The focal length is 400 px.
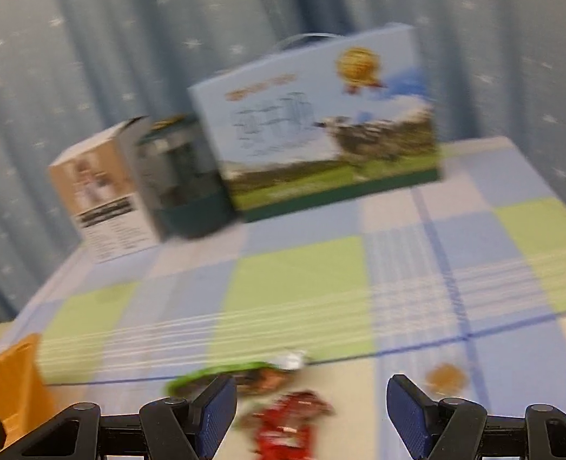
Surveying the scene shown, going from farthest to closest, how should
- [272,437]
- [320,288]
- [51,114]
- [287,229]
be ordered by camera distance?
[51,114], [287,229], [320,288], [272,437]

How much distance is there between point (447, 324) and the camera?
293mm

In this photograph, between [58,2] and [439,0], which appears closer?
[439,0]

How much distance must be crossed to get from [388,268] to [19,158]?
89.4 centimetres

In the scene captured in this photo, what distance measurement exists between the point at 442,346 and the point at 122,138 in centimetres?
50.1

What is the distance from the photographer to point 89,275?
60.8cm

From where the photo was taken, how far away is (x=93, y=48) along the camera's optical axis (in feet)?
2.225

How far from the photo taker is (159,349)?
1.265 ft

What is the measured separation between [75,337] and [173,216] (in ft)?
0.707

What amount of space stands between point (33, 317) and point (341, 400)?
1.736 feet

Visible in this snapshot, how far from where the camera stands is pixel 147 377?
1.167ft

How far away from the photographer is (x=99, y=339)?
44.0 centimetres

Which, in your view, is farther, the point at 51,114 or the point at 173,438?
the point at 51,114

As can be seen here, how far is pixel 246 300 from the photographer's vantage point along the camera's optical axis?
0.410 m

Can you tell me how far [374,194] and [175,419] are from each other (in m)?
0.463

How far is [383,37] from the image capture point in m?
0.420

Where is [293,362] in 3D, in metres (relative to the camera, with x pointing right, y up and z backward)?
(0.007, -0.096, -0.284)

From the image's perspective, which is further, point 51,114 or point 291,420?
point 51,114

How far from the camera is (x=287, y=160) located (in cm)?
51.3

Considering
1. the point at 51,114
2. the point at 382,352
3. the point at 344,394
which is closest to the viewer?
the point at 344,394

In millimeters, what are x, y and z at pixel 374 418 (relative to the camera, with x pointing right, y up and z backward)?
(61, -126, -246)

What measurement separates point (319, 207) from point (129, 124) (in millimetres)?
322

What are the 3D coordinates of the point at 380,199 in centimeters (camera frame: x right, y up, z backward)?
(12.2, 4.0, -50.0)
